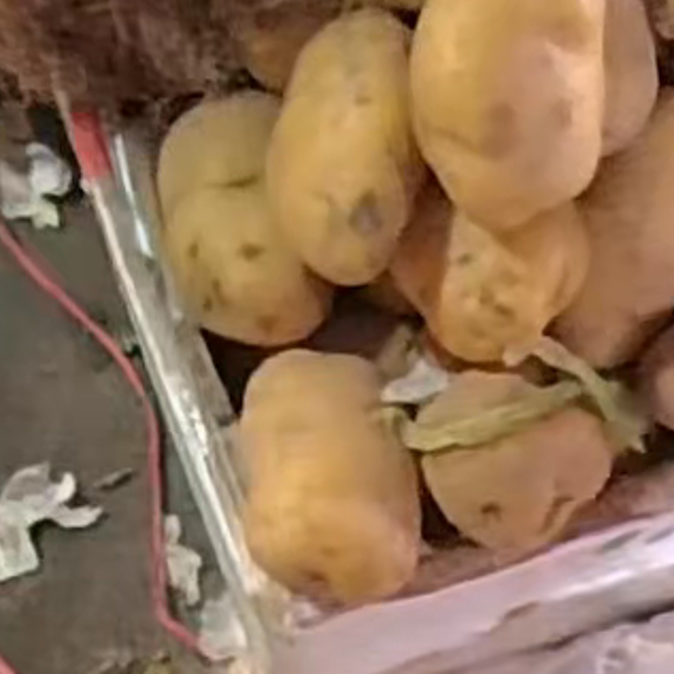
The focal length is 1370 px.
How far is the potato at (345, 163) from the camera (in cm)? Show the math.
Edge pixels: (391, 12), (314, 273)
Physical span ≈ 10.6 cm
Span in pixels = √((391 - 314)² + (273 - 12)²) = 272 px
Distance from the camera = focal length × physical span / span in pixels = 1370 × 10.6 / 272 = 53.4 cm
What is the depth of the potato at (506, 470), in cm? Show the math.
Edge pixels: (420, 457), (615, 457)
Physical span ≈ 7.8 cm
Span in pixels = 615 - 420 = 195 px
Distance from the camera = focal length × physical span / span in pixels = 1370 × 7.8 / 195 = 54.8 cm
